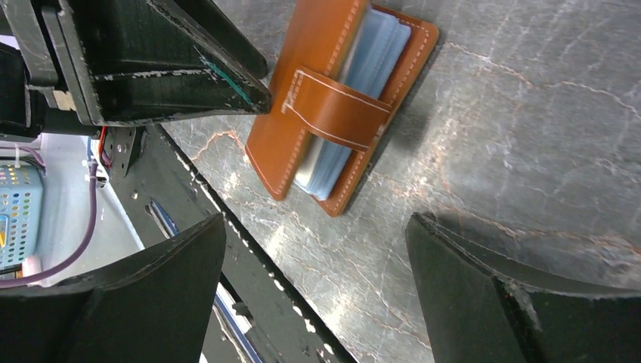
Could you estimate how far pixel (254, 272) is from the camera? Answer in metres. 0.23
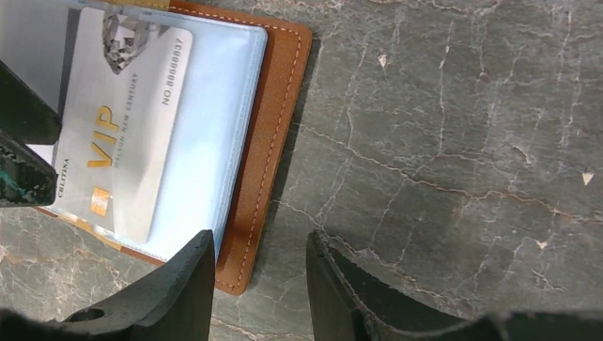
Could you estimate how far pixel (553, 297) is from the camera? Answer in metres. 0.14
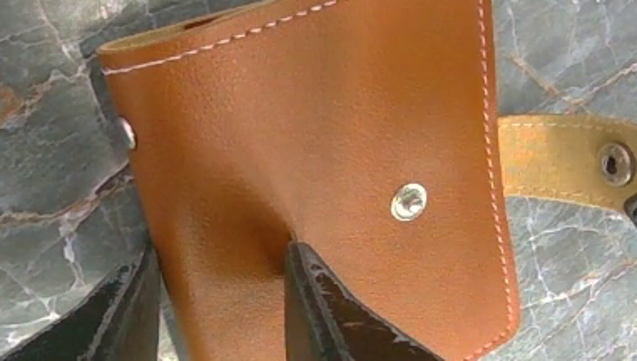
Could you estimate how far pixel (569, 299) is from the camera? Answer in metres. 0.23
